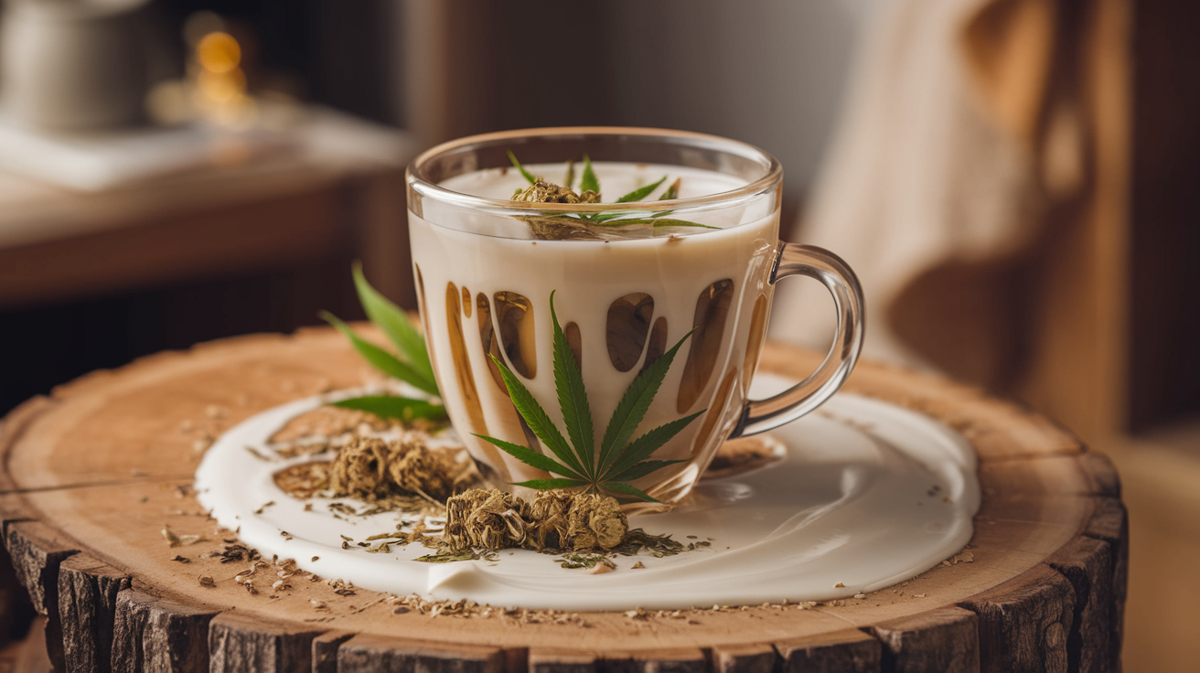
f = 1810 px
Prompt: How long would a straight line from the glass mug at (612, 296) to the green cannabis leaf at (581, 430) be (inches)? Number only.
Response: 1.3

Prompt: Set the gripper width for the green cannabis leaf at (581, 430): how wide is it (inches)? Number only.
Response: 1.9

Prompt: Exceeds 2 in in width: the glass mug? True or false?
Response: True.

